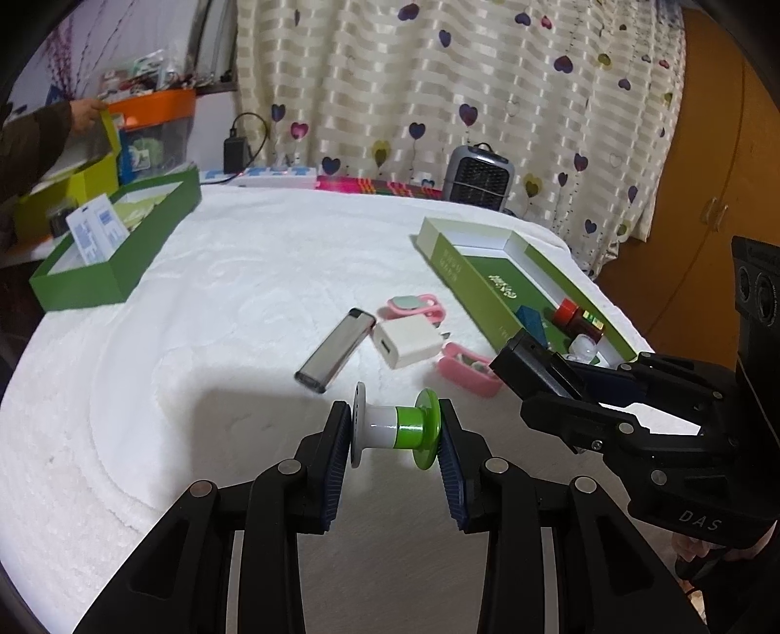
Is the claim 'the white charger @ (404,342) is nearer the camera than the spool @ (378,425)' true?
no
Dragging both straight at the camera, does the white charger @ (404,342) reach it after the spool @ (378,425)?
yes
